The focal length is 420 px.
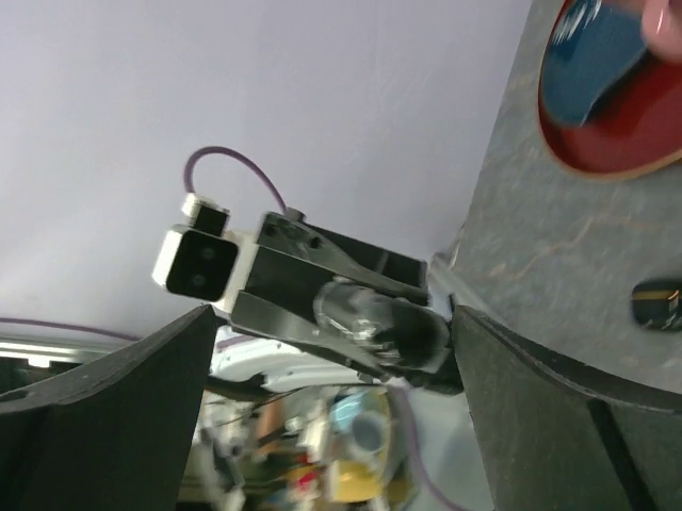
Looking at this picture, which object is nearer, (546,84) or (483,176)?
(546,84)

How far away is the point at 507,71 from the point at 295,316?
26.62 inches

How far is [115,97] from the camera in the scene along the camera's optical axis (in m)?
0.66

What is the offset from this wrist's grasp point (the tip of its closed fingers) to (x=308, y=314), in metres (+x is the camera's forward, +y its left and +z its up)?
(0.089, 0.015, -0.012)

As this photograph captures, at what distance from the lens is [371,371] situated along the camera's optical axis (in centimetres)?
24.0

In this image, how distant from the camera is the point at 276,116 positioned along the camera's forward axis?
2.296 feet

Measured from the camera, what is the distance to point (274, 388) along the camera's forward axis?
556mm

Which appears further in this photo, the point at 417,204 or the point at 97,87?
the point at 417,204

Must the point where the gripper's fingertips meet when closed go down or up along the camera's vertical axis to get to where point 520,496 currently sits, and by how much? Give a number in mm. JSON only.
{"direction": "down", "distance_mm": 35}

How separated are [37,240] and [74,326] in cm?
17.6

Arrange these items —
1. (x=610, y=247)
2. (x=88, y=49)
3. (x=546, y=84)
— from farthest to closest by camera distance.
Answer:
(x=88, y=49) > (x=546, y=84) > (x=610, y=247)

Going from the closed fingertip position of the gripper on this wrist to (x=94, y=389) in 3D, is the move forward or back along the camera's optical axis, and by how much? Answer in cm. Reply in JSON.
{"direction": "back", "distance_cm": 7.1}

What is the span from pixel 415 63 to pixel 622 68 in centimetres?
36.7

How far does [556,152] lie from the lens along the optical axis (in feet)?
1.58

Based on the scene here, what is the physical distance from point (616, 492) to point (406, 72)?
2.387 feet

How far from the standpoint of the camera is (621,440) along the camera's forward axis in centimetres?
6.1

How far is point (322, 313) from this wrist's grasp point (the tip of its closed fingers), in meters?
0.03

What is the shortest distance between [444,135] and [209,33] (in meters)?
0.43

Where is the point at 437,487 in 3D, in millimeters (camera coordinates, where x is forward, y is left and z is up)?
(685, -163, -383)

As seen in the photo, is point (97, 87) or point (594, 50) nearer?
point (594, 50)

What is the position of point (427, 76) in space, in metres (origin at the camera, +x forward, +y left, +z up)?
(0.707, -0.152, 0.308)

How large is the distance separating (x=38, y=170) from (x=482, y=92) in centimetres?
76.4

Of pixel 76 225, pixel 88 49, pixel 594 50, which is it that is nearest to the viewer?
pixel 594 50

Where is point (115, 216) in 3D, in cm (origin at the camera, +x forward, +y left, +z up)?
(72.5, 39.2, 7.0)

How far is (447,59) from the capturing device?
70.1cm

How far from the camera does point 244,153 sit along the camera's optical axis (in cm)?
71.4

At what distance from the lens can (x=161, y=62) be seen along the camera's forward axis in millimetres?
648
